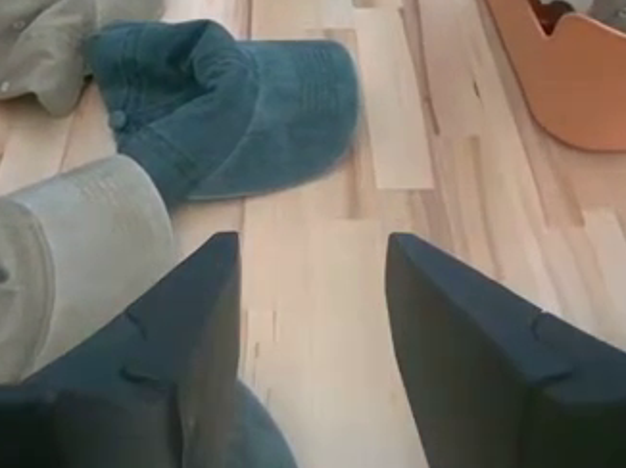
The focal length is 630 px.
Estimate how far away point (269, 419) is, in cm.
31.6
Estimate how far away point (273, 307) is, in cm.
38.6
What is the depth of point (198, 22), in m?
0.460
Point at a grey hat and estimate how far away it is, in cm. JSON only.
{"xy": [233, 112], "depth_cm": 42.0}
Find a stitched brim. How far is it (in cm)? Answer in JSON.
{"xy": [306, 119], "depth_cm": 44.0}
